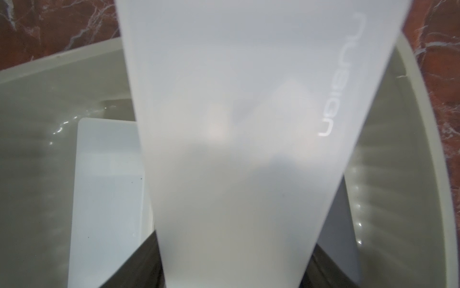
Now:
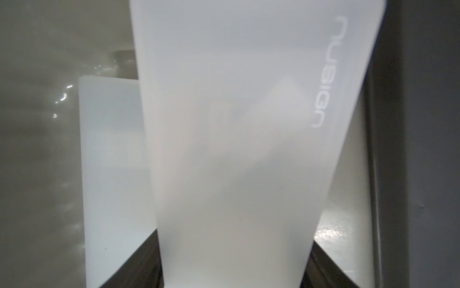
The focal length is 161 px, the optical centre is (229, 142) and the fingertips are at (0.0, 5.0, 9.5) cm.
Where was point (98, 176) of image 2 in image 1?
[86, 182]
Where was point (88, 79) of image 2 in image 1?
[85, 119]
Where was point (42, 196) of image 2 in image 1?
[34, 204]
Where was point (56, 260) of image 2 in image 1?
[39, 257]
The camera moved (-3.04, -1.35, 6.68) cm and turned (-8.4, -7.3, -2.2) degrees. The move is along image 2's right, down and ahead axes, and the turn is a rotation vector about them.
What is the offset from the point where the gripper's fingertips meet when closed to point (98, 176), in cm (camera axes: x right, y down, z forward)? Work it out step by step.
Same point in image 1: (86, 182)
Lens distortion: small, but non-square pixels can throw off triangulation
Estimated depth ≈ 10.1 cm
Right of the camera = (x - centre x) · depth / focal length = (98 - 229) · 10.1 / 161 = -8.2 cm
Down from the camera = (y - centre y) · depth / focal length = (176 - 142) · 10.1 / 161 = 2.1 cm
From the fingertips = (right, down, depth) - fingertips = (-8.2, 2.1, 10.1) - (0.0, 5.0, 9.5) = (-8.2, -2.9, 0.6) cm
Would closing now pinch that exact spot? no
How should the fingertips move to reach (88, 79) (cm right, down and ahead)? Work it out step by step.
Same point in image 1: (85, 119)
Lens distortion: small
Corrected for the turn = (85, 119) rotated by (8.4, 7.3, 2.2) degrees = (116, 93)
Disparity in x = 116 - 88 = 28 px
Pixels from centre = 116 - 229 = -113 px
Depth = (focal length · move right - pixels from centre · move ahead) / disparity = (161 · (-3.04) - (-113) · 6.68) / 28 = (-489.44 - (-754.84)) / 28 = 265.4 / 28 = 9.5 cm
Right of the camera ≈ -8.3 cm
Down from the camera ≈ -3.5 cm
From the fingertips = (right, down, depth) - fingertips = (-8.3, -3.5, 9.5) - (0.0, 5.0, 9.5) = (-8.3, -8.5, 0.0) cm
Would closing now pinch that exact spot? no
